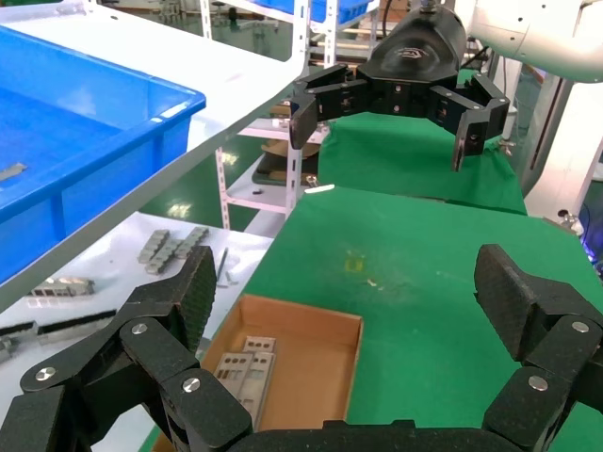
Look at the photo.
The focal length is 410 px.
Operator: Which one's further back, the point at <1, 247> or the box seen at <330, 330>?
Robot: The box seen at <330, 330>
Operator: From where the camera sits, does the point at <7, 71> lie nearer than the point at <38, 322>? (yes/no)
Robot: Yes
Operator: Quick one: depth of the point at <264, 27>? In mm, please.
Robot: About 5093 mm
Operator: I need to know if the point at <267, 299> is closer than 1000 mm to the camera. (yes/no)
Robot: Yes
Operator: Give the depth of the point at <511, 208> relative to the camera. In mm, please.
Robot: About 1276 mm
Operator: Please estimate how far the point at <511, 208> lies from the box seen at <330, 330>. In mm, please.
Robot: About 958 mm
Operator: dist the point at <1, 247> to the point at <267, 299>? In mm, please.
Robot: About 368 mm
